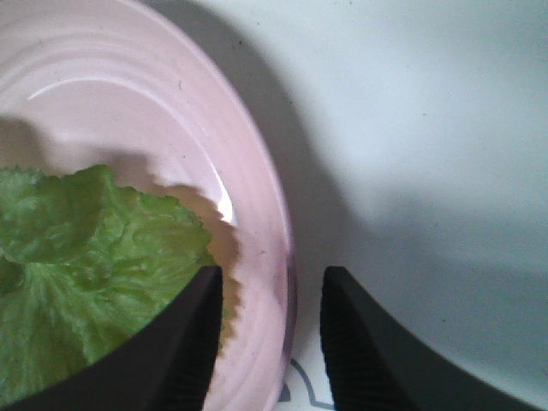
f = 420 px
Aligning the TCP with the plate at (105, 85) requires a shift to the left.
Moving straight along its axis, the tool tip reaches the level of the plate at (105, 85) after 73mm.
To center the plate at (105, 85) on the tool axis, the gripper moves 67mm to the left and 49mm up.
